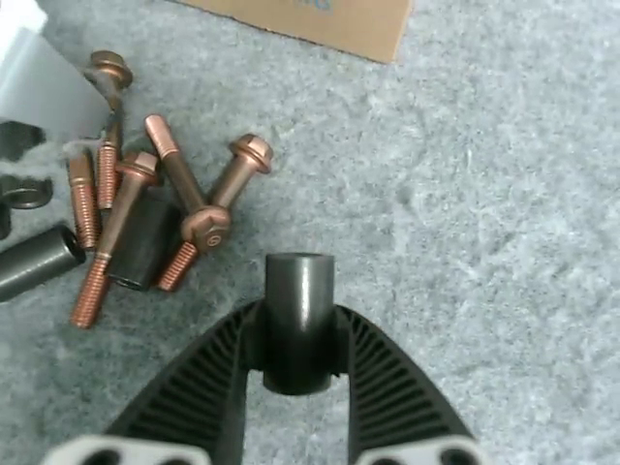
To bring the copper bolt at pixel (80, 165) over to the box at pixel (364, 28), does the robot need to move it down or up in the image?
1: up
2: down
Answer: 1: up
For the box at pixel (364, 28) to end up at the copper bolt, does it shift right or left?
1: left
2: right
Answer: 1: left
